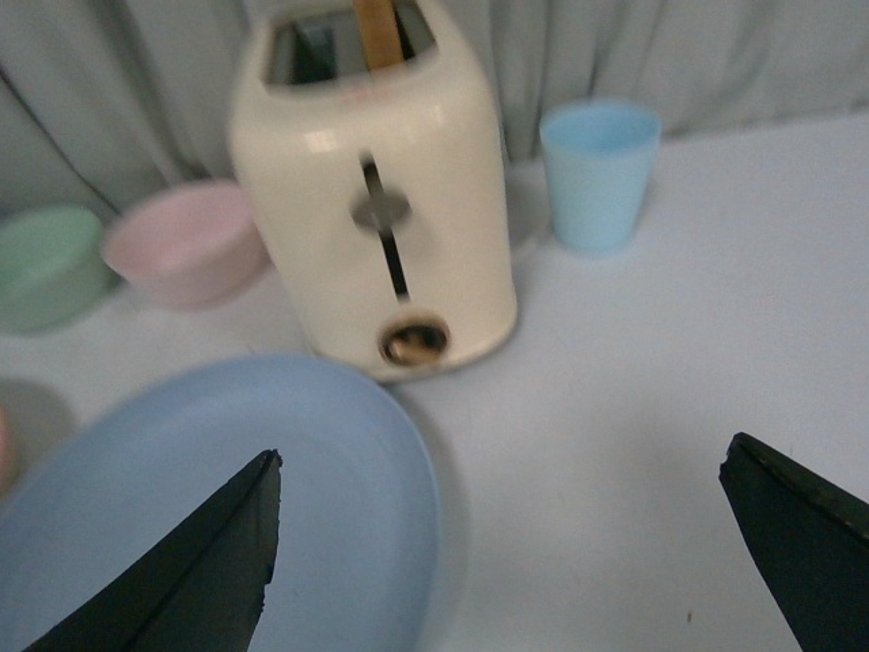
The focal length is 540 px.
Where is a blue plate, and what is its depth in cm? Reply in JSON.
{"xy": [360, 508], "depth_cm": 30.2}
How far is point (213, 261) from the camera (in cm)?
44.3
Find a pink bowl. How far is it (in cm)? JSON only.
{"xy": [188, 245], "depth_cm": 49.3}
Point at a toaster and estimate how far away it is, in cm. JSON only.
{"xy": [370, 170], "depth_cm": 24.0}
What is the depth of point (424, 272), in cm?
27.0
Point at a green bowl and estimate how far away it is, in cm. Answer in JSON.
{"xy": [44, 247], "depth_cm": 49.6}
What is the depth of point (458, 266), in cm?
27.5
